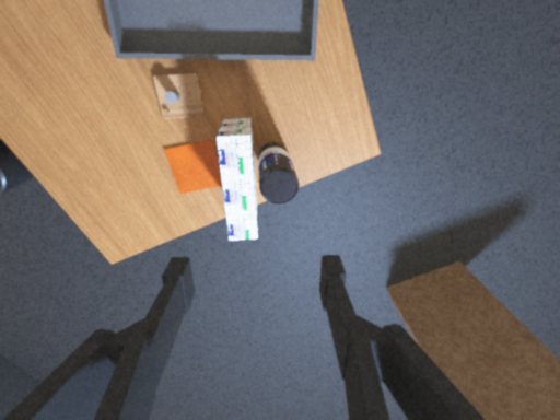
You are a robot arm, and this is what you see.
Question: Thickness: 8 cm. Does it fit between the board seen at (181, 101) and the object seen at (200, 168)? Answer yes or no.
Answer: no

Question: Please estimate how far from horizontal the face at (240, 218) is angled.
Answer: 0°

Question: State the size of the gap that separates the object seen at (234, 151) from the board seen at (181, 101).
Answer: 3 cm

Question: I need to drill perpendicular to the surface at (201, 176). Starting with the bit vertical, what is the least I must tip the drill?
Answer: 0°

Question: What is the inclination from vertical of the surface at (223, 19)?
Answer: 90°

